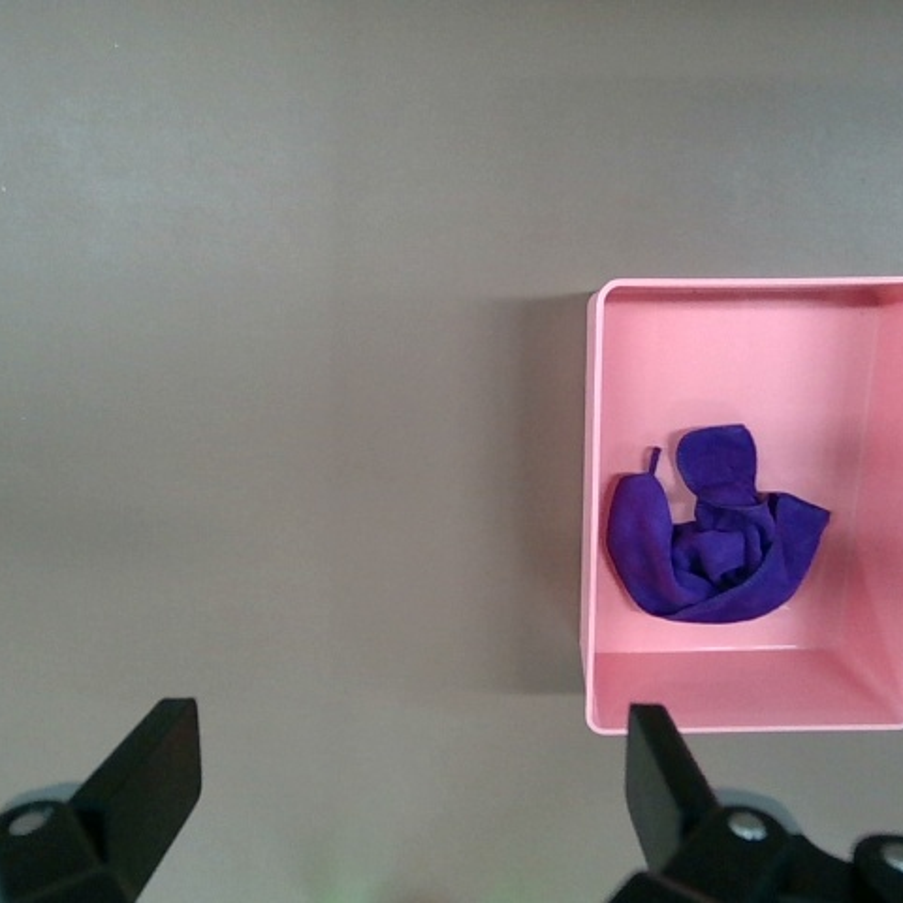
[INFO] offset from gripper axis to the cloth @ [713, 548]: right 199 millimeters, then down 56 millimeters
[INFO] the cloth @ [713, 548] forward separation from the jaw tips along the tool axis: 380 millimeters
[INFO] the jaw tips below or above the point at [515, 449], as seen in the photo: below
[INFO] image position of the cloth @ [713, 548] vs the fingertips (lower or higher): higher
